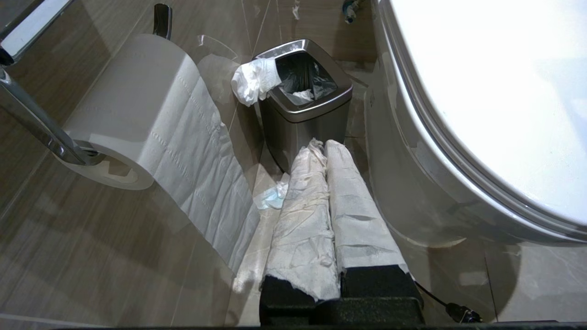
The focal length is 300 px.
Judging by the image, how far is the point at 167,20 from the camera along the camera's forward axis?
221 millimetres

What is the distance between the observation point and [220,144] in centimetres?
28.1

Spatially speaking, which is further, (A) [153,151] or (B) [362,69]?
(B) [362,69]

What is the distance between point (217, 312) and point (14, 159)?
55.6cm

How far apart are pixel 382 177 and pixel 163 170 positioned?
60.6 cm

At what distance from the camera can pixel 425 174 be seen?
45.0cm

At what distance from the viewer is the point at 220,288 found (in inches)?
25.41

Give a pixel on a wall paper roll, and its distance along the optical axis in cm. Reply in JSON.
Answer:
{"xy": [137, 119], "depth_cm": 18.2}

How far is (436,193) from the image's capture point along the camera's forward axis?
45.6cm

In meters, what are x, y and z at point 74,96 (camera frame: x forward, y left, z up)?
(0.227, 0.170, 0.057)

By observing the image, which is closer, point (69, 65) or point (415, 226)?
point (69, 65)

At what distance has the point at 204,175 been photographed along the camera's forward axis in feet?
0.85

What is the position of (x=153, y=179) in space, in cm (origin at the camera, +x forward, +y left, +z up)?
(19.1, 9.1, -0.7)

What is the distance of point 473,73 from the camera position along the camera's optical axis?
1.375ft

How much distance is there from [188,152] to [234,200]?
4.66 inches

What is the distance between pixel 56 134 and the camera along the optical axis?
0.14 m

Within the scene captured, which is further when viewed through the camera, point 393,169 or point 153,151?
point 393,169

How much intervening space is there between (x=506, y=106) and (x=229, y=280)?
0.63m
